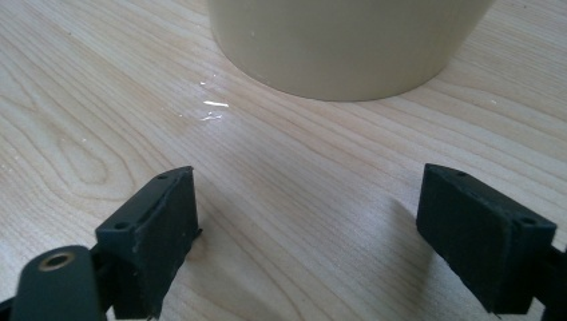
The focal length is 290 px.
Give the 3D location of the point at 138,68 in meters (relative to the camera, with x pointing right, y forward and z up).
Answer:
(-0.070, 0.139, 0.044)

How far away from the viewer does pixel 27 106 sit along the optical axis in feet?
0.420

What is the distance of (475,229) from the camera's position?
0.066 metres

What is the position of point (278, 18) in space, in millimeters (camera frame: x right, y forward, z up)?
(-1, 99, 49)

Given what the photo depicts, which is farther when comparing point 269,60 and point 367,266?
point 269,60

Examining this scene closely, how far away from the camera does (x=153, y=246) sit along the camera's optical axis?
2.42 inches

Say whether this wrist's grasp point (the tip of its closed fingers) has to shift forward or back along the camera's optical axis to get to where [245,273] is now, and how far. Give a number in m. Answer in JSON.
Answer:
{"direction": "back", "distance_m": 0.018}

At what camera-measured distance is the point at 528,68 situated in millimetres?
139

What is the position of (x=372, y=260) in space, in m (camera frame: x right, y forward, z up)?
(0.030, 0.096, -0.033)

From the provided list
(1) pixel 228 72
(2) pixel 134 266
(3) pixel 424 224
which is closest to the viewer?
(2) pixel 134 266

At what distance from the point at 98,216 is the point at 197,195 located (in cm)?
3.5

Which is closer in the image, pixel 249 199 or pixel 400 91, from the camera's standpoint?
pixel 249 199

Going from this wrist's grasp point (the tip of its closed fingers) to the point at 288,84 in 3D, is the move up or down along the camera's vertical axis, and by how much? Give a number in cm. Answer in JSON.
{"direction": "up", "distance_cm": 3.9}

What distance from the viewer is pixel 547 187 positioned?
0.109 m

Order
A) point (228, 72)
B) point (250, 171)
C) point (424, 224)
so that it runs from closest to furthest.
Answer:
1. point (424, 224)
2. point (250, 171)
3. point (228, 72)

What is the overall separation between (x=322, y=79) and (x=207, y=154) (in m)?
0.055

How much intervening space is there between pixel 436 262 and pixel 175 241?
0.082 metres

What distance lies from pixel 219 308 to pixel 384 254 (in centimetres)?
5.6

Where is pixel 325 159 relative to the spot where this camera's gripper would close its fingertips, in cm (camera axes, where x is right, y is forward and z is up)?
(0.8, 0.2, 0.7)

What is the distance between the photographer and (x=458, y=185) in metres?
0.071

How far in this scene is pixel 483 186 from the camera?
71mm

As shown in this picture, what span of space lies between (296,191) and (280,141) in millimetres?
23

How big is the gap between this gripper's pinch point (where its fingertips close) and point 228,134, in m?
0.037

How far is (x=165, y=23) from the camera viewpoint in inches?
6.14

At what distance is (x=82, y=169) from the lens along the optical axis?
0.370ft

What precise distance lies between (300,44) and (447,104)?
0.238ft

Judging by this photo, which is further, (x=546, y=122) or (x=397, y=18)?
(x=546, y=122)
